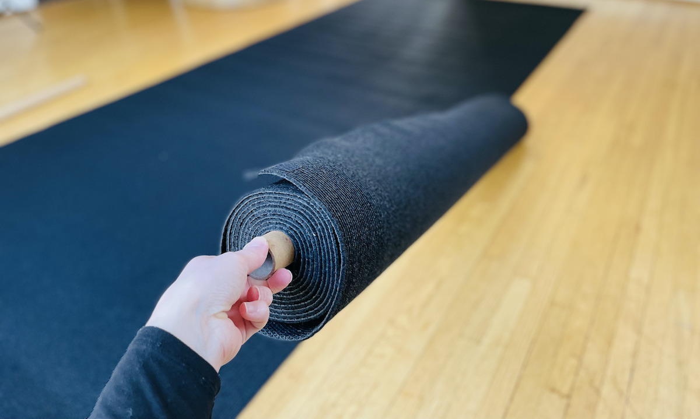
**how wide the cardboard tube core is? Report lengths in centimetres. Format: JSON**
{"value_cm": 4.9}

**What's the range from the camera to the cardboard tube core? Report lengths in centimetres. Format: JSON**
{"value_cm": 78.4}

